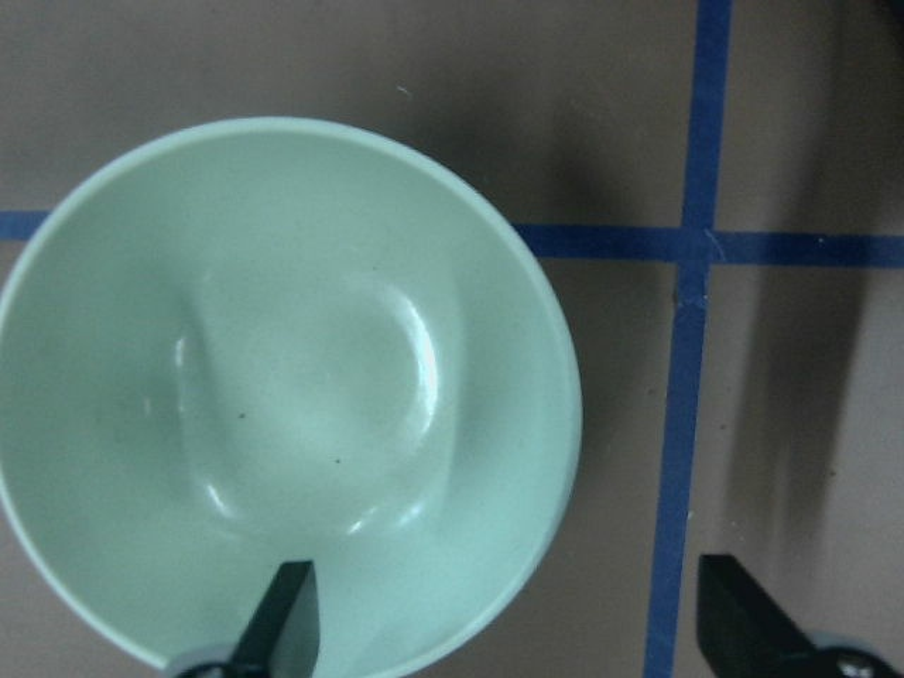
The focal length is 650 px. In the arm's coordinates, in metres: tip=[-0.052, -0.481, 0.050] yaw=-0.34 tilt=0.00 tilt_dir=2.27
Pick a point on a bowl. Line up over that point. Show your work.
Bowl: pixel (284, 346)
Where the gripper would land: (504, 579)
Error right in the picture ≈ -0.062 m
Error up in the picture ≈ 0.053 m
Picture right, in the arm's axes = (cos(yaw), sin(yaw)) = (cos(-0.34), sin(-0.34)) = (0.943, -0.333)
Picture up, in the arm's axes = (-sin(yaw), cos(yaw)) = (0.333, 0.943)
Move = error right × picture right + error up × picture up = -0.062 × (0.943, -0.333) + 0.053 × (0.333, 0.943) = (-0.041, 0.071) m
Target = tip + move = (-0.052, -0.481) + (-0.041, 0.071) = (-0.093, -0.410) m
Length of the move = √((-0.041)² + 0.071²) = 0.082 m
Lined up to begin with (within 0.02 m)? 0.082 ≥ 0.02, so no
